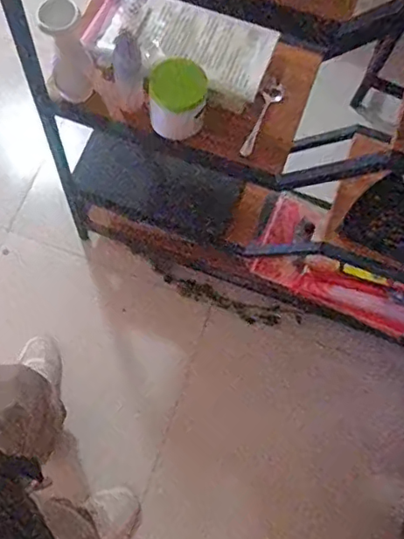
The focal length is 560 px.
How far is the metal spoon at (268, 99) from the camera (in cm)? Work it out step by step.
Edge pixels: (280, 83), (239, 153)
True size parallel to the image plane ≈ 13.8 cm
Size in the image = √((280 − 239)² + (153 − 83)²) = 81 px
Depth = focal length × true size / size in the image = 560 × 13.8 / 81 = 95.4 cm
